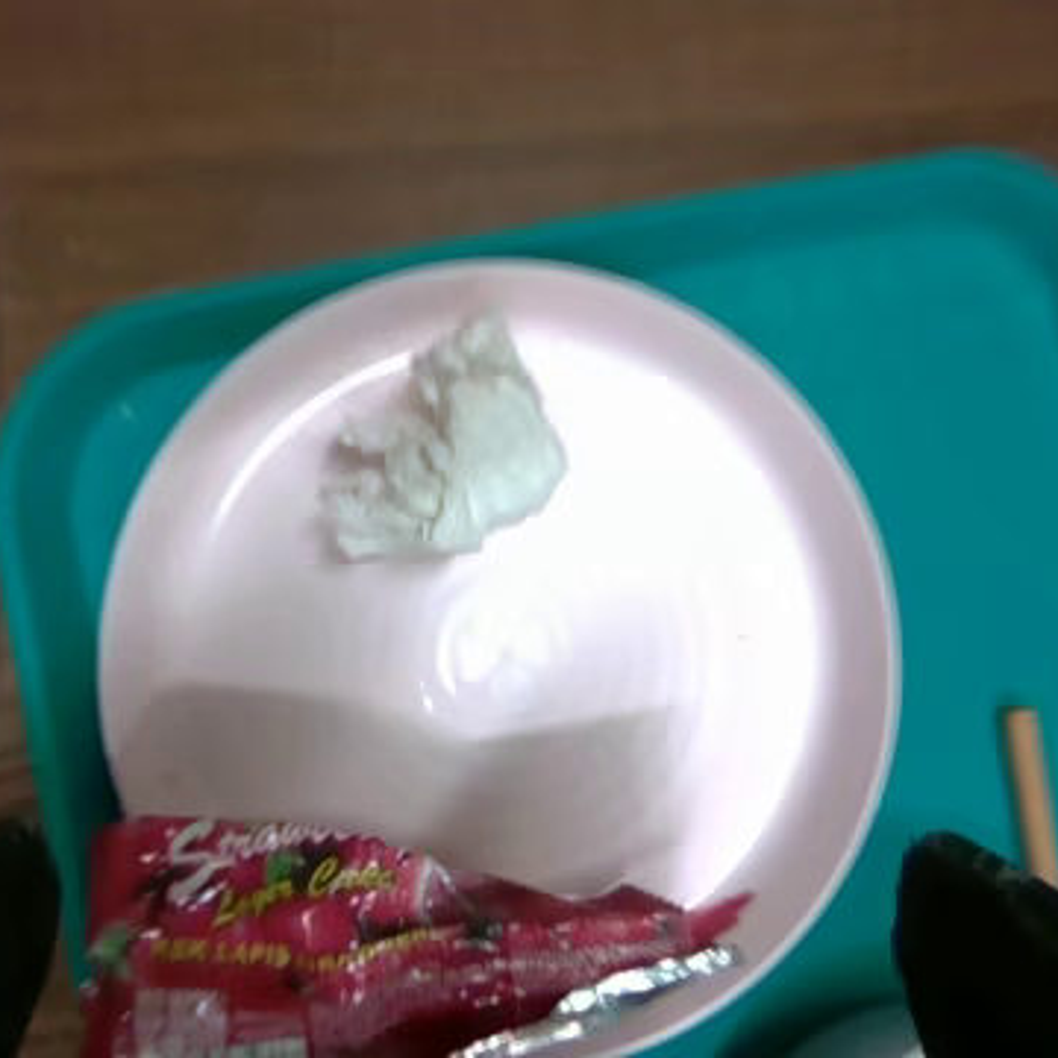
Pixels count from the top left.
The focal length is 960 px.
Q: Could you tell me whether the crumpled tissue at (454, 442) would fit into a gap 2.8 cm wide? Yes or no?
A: No
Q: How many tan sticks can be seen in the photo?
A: There is one tan stick.
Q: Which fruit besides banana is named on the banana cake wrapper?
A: It's strawberry, not banana.
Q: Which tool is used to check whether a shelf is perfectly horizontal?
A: A spirit level
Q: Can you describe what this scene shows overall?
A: A pale round dish sits on a teal tray, which rests on a brown wooden-looking surface. In the dish are a crumpled white tissue and a shiny red and pink snack wrapper. Dark gripper fingers show at the lower edges, and a thin tan stick lies on the right of the tray.
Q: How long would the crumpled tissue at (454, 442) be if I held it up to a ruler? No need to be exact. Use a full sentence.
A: Judging from the image, the crumpled tissue at (454, 442) is about 6 cm long.
